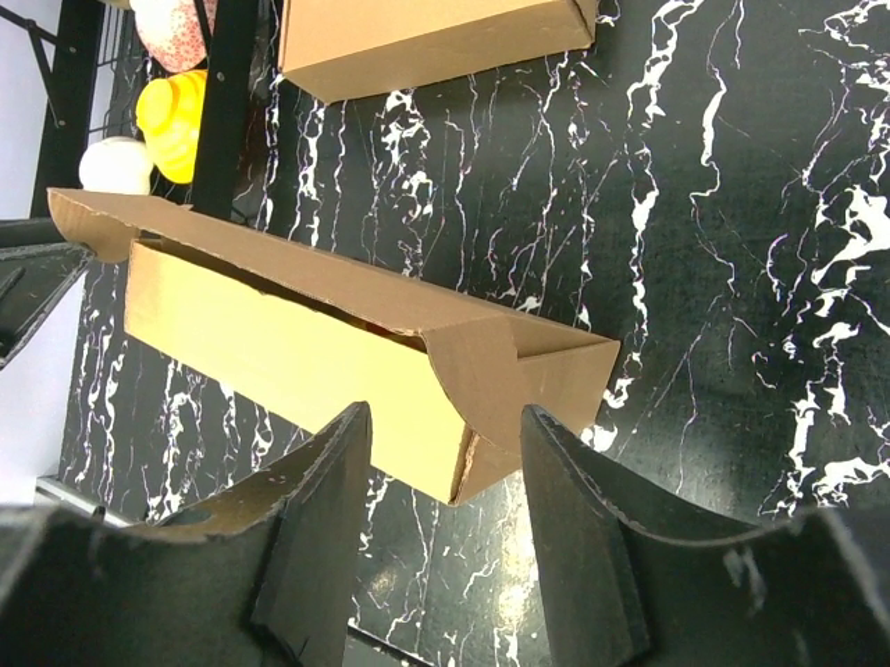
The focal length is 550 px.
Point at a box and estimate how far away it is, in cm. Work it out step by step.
Pixel: (308, 330)
Opposite edges: (287, 419), (338, 256)
Apparent span = √((338 - 287)² + (419 - 256)²) = 171 px
Real span ≈ 8.4 cm
Depth = focal length · real span / apparent span = 550 · 8.4 / 171 = 27.0 cm
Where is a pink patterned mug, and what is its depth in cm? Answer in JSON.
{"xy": [168, 27], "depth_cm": 56.9}
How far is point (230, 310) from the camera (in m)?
0.287
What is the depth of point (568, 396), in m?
0.307
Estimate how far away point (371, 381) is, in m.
0.237
